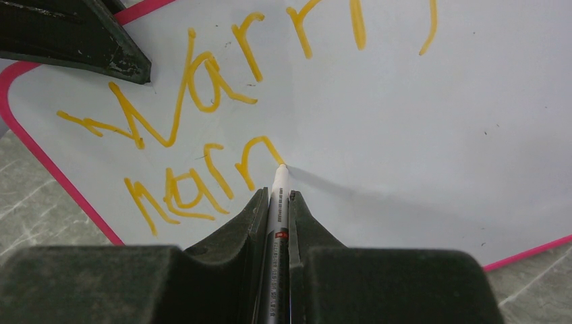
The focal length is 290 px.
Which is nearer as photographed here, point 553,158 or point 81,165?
point 81,165

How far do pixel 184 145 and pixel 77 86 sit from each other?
65 millimetres

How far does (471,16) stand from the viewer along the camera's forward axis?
163 mm

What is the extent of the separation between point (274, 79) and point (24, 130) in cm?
14.9

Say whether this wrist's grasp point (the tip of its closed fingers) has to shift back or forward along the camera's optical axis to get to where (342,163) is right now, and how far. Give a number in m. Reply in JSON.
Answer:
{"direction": "forward", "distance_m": 0.042}

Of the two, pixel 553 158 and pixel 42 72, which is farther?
pixel 553 158

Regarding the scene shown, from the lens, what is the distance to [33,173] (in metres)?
0.438

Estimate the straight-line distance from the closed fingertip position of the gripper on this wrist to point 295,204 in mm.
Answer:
30

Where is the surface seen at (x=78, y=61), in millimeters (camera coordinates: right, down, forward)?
(-108, -50, 146)

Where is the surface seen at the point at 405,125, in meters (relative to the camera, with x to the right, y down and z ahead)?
(0.072, -0.022, 0.185)

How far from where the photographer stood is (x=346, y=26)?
15.9 cm

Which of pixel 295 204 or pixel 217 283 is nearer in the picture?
pixel 217 283

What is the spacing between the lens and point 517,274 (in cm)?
25.9

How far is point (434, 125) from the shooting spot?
186mm

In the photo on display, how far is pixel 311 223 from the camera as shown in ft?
0.325

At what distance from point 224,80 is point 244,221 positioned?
0.096 meters

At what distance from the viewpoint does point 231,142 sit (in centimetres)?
17.9

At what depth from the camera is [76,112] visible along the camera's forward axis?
0.548 ft

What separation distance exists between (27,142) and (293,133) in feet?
0.517

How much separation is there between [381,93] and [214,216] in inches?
5.27

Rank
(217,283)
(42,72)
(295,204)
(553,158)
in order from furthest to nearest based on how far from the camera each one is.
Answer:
(553,158) > (42,72) > (295,204) > (217,283)

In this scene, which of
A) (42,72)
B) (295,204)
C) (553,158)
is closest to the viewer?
(295,204)

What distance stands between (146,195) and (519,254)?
0.979 feet

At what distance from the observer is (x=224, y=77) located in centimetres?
16.5

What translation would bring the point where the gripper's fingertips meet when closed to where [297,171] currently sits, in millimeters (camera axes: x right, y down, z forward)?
(10, -11, 41)

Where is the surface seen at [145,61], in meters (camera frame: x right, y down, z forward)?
(-0.077, -0.053, 0.154)

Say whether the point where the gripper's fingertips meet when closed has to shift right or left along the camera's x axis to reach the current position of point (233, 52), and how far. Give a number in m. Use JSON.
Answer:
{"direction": "left", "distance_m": 0.026}
